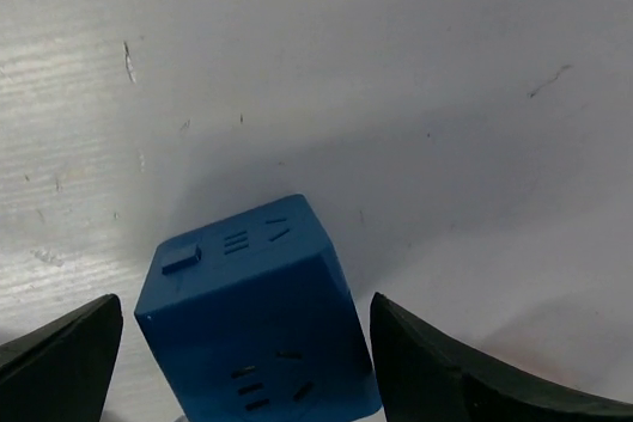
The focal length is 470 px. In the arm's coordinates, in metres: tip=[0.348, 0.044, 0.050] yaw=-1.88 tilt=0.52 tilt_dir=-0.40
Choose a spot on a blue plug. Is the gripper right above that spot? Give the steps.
Blue plug: pixel (245, 313)
Where the gripper would land: (242, 307)
Gap right in the image ≈ 0.001 m
Gap up in the image ≈ 0.008 m
Image right, in the arm's axes = (cos(yaw), sin(yaw)) = (cos(-1.88), sin(-1.88)) = (-0.304, -0.953)
Image up, in the arm's axes = (-sin(yaw), cos(yaw)) = (0.953, -0.304)
Move = gap right · image right + gap up · image up = 0.001 · (-0.304, -0.953) + 0.008 · (0.953, -0.304) = (0.007, -0.003) m
Target = tip + move = (0.348, 0.044) + (0.007, -0.003) = (0.355, 0.041) m
Distance to move = √(0.007² + (-0.003)²) = 0.008 m
Lined up (within 0.02 m)? 0.008 < 0.02, so yes
